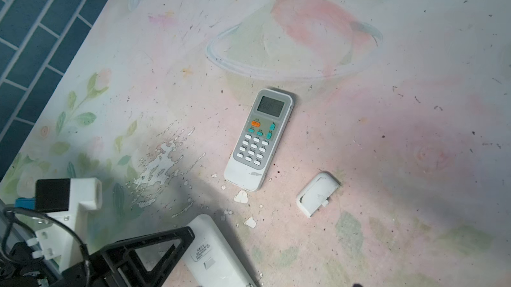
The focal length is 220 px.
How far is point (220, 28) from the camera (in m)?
0.38
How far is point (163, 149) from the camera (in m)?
0.36
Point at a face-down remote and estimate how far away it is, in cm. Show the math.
Position in the image: (216, 261)
Edge pixels: (198, 284), (237, 257)
Size in pixels = √((237 − 198)² + (284 − 257)²) = 47 px
Actual size ≈ 6.0 cm
Depth = focal length × actual size / size in pixels = 220 × 6.0 / 47 = 28.1 cm
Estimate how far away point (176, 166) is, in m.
0.34
